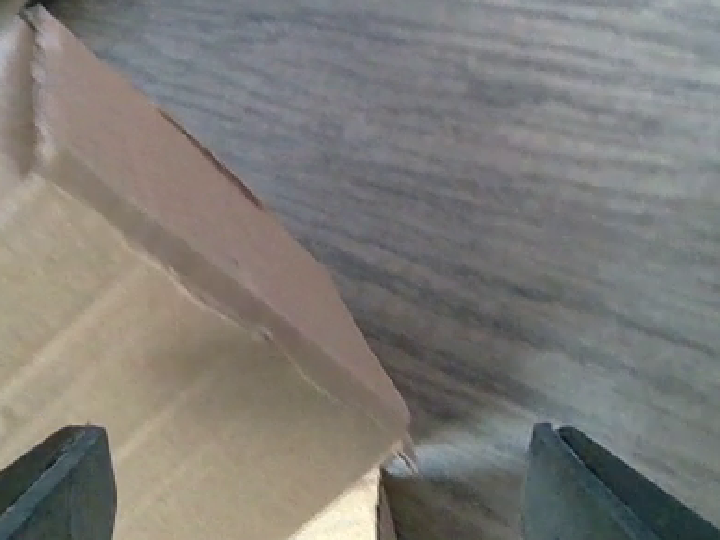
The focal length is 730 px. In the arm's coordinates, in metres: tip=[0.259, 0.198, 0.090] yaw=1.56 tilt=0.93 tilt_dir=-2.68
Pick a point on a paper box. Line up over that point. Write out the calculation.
Paper box: at (52, 264)
Where the gripper would land: (506, 475)
Offset right in the image ≈ -0.021 m
Offset up in the image ≈ 0.024 m
Image right, in the arm's axes = (cos(yaw), sin(yaw)) = (cos(1.56), sin(1.56)) = (0.011, 1.000)
Image up, in the arm's axes = (-sin(yaw), cos(yaw)) = (-1.000, 0.011)
Move = offset right · image right + offset up · image up = -0.021 · (0.011, 1.000) + 0.024 · (-1.000, 0.011) = (-0.024, -0.021) m
New position = tip + move = (0.259, 0.198) + (-0.024, -0.021) = (0.235, 0.177) m
Length of the move = √((-0.024)² + (-0.021)²) = 0.032 m
Already lined up (within 0.02 m)? 0.032 ≥ 0.02, so no
